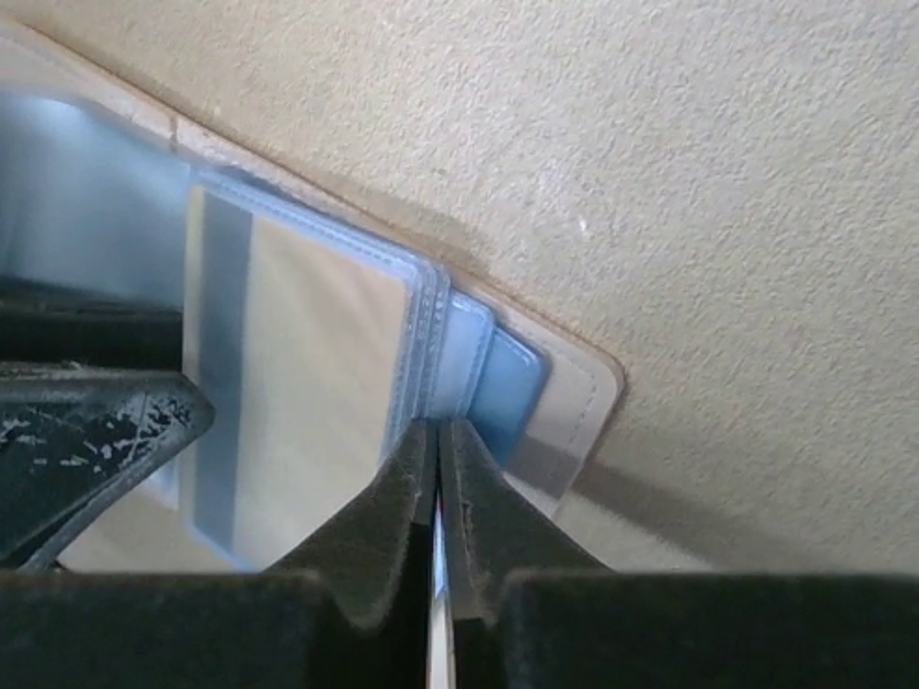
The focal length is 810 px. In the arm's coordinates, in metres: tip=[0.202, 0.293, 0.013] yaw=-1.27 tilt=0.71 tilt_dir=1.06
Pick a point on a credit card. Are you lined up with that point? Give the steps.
Credit card: pixel (317, 375)
Where the gripper would land if lowered straight down: (462, 414)
Gap right in the image ≈ -0.029 m
Gap up in the image ≈ 0.005 m
Image right, in the arm's axes = (cos(yaw), sin(yaw)) = (cos(-1.27), sin(-1.27)) = (0.296, -0.955)
Image up, in the arm's axes = (-sin(yaw), cos(yaw)) = (0.955, 0.296)
Move = gap right · image right + gap up · image up = -0.029 · (0.296, -0.955) + 0.005 · (0.955, 0.296) = (-0.004, 0.029) m
Target = tip + move = (0.202, 0.293) + (-0.004, 0.029) = (0.198, 0.322) m
Distance to move = √((-0.004)² + 0.029²) = 0.029 m
Lined up (within 0.02 m)? 0.029 ≥ 0.02, so no
